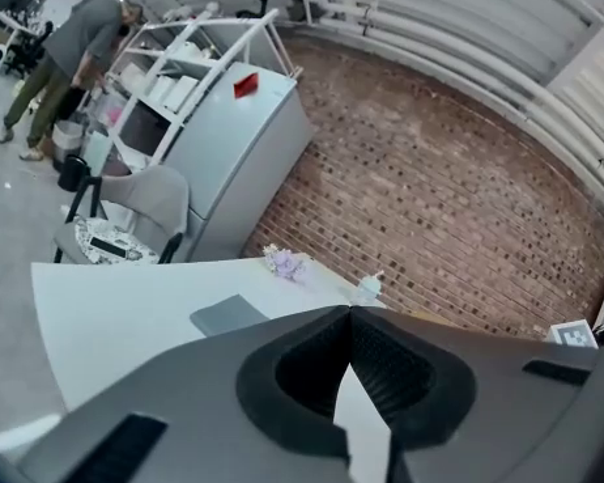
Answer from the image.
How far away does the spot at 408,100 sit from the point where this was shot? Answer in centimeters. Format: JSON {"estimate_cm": 121}
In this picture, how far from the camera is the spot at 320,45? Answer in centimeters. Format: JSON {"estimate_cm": 145}
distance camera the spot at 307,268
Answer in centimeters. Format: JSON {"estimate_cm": 77}
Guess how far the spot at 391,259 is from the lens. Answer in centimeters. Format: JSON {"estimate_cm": 129}
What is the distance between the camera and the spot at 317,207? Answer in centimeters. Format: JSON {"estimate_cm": 145}
